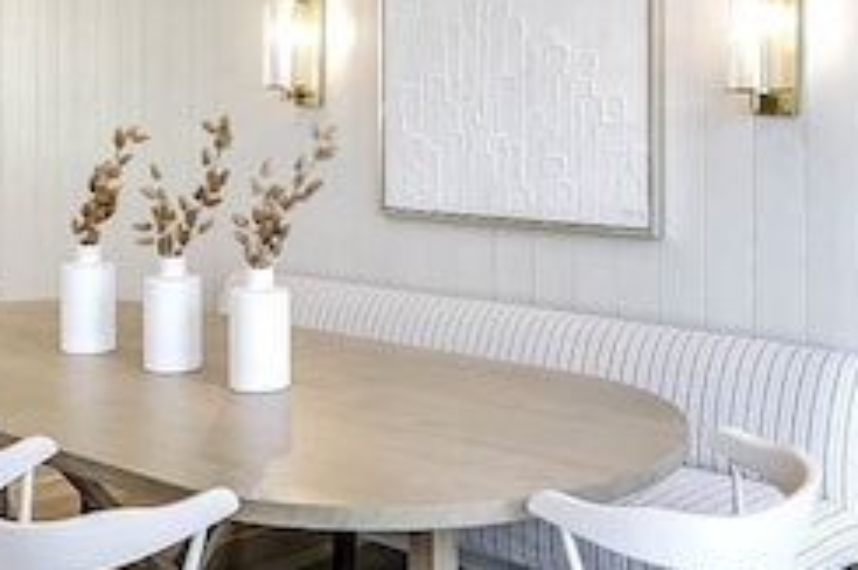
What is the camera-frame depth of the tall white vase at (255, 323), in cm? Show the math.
Edge pixels: (259, 268), (259, 394)
Physical span across the line of sight ≈ 25.8 cm
Apparent span = 394 - 268 = 126 px
Focal length ≈ 1500 px
Depth = focal length · physical span / apparent span = 1500 · 25.8 / 126 = 307.1 cm
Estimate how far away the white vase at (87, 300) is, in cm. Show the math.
Edge pixels: (87, 245), (87, 356)
Physical span across the line of sight ≈ 25.9 cm
Apparent span = 356 - 245 = 111 px
Depth = focal length · physical span / apparent span = 1500 · 25.9 / 111 = 350.0 cm
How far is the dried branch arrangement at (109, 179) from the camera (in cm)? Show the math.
Edge pixels: (132, 125), (79, 247)
Physical span across the line of sight ≈ 29.2 cm
Apparent span = √((132 - 79)² + (247 - 125)²) = 133 px
Depth = focal length · physical span / apparent span = 1500 · 29.2 / 133 = 329.3 cm
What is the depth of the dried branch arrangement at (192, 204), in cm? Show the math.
Edge pixels: (204, 119), (184, 261)
Physical span across the line of sight ≈ 30.3 cm
Apparent span = √((204 - 184)² + (261 - 119)²) = 143 px
Depth = focal length · physical span / apparent span = 1500 · 30.3 / 143 = 317.8 cm
